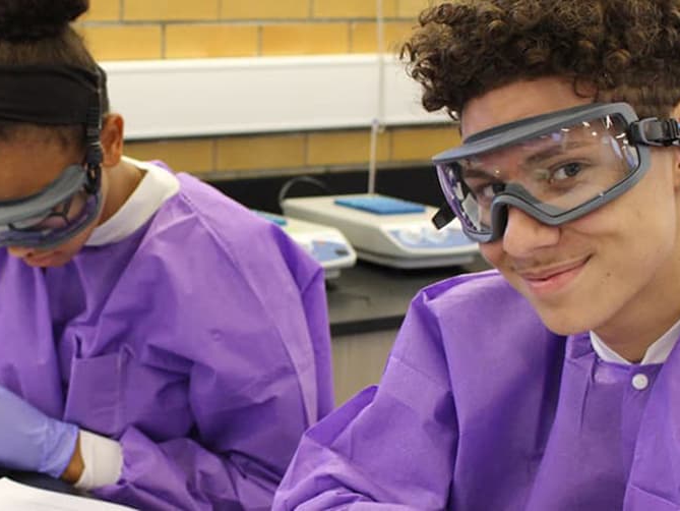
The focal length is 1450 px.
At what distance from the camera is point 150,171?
2119 millimetres

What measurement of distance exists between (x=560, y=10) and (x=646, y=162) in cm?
17

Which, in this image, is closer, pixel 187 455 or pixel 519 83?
pixel 519 83

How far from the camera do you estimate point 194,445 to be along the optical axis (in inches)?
80.6

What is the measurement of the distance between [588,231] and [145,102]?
1.93 meters

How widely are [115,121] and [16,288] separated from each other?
29 centimetres

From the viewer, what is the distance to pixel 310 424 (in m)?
2.06

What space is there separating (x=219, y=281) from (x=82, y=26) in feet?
4.10

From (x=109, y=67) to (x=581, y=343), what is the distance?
1790mm

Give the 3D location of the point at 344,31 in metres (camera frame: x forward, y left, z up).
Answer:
(3.57, -0.01, 0.55)

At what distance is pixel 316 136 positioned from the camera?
3.55 meters

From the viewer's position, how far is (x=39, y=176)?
1.90 meters

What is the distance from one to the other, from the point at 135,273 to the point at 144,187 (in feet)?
0.43

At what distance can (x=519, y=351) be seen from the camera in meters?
1.65

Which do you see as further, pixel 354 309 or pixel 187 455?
pixel 354 309

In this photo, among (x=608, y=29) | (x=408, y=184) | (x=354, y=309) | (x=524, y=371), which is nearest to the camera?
(x=608, y=29)

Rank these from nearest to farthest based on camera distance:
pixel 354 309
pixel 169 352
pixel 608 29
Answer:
pixel 608 29 → pixel 169 352 → pixel 354 309

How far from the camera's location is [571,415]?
158 cm

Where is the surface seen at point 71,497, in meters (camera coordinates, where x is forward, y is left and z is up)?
(1.84, 0.34, -0.31)

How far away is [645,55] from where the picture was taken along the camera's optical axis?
4.59ft

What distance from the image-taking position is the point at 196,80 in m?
3.26

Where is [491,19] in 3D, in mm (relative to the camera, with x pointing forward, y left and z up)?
(1412, -147, 229)

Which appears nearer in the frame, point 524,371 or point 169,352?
point 524,371
